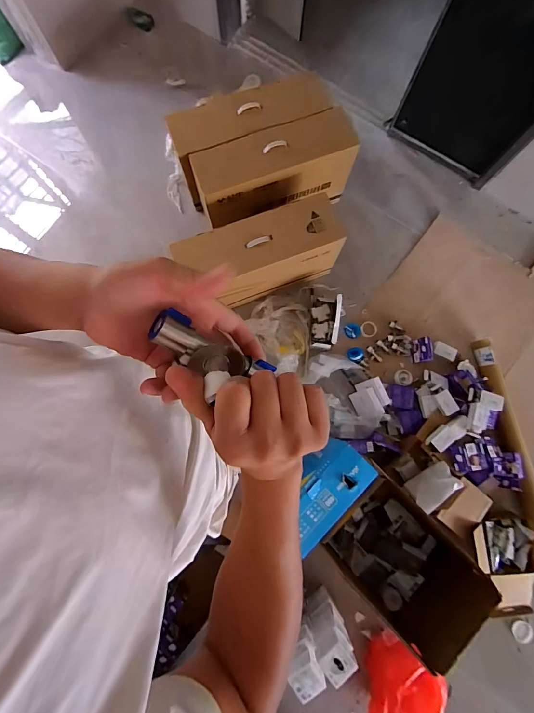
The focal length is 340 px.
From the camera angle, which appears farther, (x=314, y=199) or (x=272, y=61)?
(x=272, y=61)

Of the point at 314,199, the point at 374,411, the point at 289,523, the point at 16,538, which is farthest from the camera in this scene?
the point at 374,411

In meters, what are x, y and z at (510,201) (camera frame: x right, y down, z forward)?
(1.148, -0.733, 1.559)

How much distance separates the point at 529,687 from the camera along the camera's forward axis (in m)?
1.249

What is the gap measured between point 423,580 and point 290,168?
1619 millimetres

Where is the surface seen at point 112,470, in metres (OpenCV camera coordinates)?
(-0.123, 0.089, 0.272)

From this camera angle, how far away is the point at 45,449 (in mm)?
226

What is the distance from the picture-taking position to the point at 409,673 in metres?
1.183

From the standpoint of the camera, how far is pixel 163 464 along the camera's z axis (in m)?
0.346

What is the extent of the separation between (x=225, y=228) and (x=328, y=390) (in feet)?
2.623

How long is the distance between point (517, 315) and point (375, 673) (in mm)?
1544

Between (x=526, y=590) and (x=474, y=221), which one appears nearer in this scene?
(x=526, y=590)

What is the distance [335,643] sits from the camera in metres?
1.063

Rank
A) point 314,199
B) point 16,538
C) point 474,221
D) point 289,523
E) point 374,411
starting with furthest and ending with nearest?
1. point 474,221
2. point 374,411
3. point 314,199
4. point 289,523
5. point 16,538

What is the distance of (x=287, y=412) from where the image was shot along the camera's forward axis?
0.254 metres

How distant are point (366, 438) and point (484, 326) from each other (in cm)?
78.0

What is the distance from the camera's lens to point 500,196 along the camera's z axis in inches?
61.44

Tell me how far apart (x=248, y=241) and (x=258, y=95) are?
59.9cm

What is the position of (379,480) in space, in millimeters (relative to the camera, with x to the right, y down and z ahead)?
(360, 392, 1106)

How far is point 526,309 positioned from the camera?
157.2 cm

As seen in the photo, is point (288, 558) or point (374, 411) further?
point (374, 411)

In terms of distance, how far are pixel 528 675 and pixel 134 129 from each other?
296.2cm

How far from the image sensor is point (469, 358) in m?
1.487
